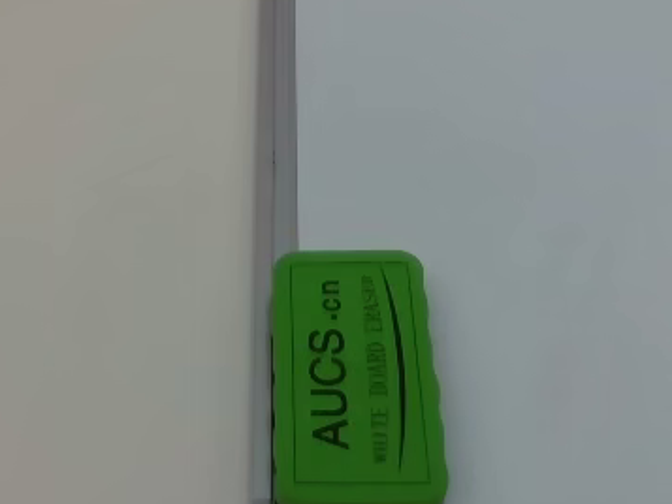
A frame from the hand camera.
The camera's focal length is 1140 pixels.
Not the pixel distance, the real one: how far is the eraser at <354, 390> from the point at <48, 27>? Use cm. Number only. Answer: 24.4
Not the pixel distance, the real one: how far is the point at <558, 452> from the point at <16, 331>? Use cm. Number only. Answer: 19.7
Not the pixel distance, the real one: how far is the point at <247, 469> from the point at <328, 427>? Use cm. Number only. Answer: 3.5
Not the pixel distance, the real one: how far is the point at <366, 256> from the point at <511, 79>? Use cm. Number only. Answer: 14.1
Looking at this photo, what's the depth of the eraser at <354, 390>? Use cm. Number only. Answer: 37.5
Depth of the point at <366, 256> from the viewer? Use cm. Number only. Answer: 41.8
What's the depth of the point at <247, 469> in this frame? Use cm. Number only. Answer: 38.0
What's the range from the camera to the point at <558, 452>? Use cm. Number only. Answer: 39.3
